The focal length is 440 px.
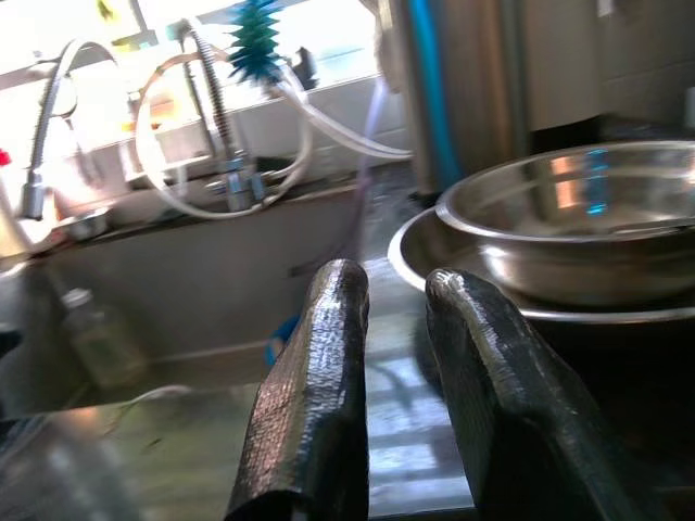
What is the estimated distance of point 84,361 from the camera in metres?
0.682

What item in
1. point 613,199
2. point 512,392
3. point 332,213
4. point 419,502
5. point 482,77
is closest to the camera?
point 512,392

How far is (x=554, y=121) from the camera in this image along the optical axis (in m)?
0.445

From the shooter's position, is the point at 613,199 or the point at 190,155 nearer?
the point at 613,199

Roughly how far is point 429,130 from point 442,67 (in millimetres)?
53

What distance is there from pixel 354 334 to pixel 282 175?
0.559 meters

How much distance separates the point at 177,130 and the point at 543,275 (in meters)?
0.591

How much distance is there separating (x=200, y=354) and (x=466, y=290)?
71.7cm

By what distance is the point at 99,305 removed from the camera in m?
0.663

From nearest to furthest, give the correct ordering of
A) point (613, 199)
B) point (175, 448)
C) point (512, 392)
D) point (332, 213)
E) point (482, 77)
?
point (512, 392), point (175, 448), point (613, 199), point (482, 77), point (332, 213)

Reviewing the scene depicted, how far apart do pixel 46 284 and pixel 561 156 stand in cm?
74.4

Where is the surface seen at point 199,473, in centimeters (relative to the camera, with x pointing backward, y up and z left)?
(-16.0, -8.6, 5.6)

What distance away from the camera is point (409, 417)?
0.529ft

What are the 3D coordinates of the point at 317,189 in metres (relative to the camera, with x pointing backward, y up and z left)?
(-0.608, 0.088, 0.041)

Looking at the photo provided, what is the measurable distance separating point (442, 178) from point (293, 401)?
356 millimetres

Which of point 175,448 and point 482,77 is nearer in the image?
point 175,448

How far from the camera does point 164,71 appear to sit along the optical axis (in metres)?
0.578

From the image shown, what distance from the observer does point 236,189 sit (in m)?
0.449

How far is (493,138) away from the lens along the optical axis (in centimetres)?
36.6

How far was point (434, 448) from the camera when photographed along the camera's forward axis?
0.144 meters

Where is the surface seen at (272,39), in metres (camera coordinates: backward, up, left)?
(-0.426, 0.213, 0.075)

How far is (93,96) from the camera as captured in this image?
66.9 cm

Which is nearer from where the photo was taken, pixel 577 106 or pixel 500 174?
pixel 500 174
